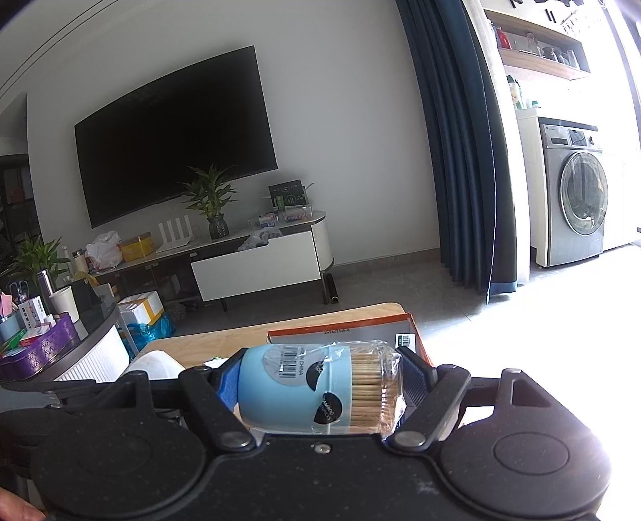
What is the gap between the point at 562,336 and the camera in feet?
2.78

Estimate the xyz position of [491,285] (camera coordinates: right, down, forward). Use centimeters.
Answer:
(74.4, 1.3, 117.2)

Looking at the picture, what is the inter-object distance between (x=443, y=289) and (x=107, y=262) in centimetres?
185.1

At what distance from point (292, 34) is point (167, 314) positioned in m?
1.72

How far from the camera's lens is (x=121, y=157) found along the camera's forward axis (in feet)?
4.65

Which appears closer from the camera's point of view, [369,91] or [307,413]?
[307,413]

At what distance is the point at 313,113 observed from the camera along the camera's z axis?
1.45m

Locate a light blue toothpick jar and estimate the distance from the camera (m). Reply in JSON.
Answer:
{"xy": [320, 390], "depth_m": 0.099}

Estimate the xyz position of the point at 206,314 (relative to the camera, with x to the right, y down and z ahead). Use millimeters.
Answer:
(-673, 189, 1639)

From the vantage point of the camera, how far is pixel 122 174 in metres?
1.46

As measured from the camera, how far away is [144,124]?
1.36m

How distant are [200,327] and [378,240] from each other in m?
1.12

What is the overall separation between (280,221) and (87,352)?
106.8 centimetres

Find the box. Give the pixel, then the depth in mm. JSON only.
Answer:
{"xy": [344, 331], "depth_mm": 442}

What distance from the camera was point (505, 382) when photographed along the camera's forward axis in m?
0.08

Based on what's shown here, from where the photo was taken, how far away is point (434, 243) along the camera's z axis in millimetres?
1716

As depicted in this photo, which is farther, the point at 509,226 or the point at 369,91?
the point at 369,91

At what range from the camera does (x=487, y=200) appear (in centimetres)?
103.9

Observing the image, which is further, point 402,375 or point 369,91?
point 369,91
